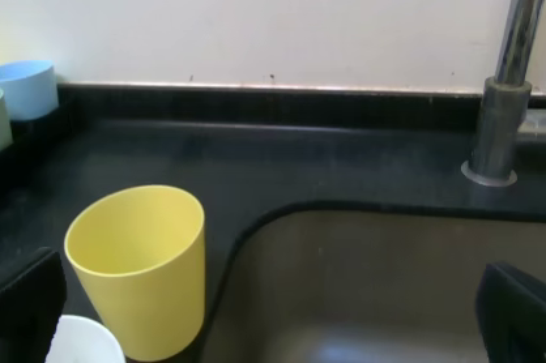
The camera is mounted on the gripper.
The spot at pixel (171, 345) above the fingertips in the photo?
No.

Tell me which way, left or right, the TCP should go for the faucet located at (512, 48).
Right.

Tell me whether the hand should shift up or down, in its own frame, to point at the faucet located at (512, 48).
Down.

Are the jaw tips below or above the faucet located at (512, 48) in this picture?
Below.

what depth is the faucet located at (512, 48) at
Roughly 37.4 centimeters.

